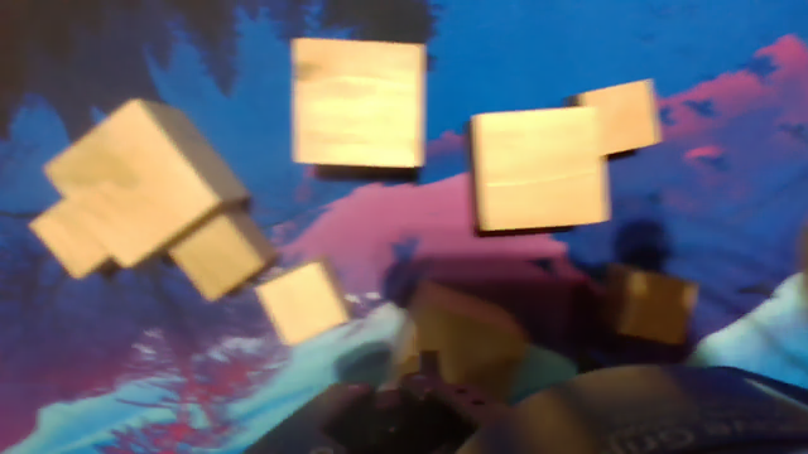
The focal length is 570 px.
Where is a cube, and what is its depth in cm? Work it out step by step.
Location: (360, 77)
Edge pixels: (293, 101), (423, 104)
Span in pixels = √((423 − 293)² + (104 − 101)²) = 130 px
Actual span ≈ 5.2 cm
Distance = focal length × actual span / span in pixels = 570 × 5.2 / 130 = 22.8 cm
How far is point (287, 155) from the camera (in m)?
0.276
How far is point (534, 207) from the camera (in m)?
0.235
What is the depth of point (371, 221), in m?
0.281
